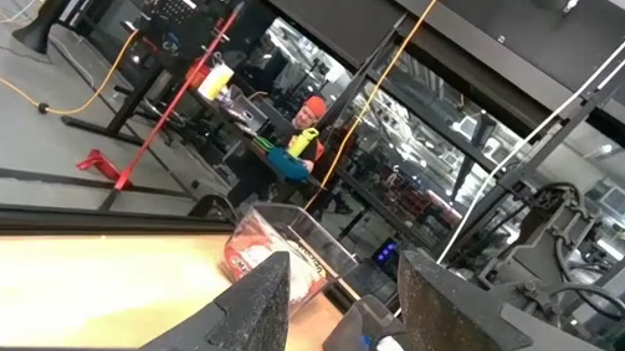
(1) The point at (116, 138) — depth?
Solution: The point at (116, 138) sits about 2.831 metres away.
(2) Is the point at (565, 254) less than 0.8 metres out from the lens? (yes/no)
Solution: Yes.
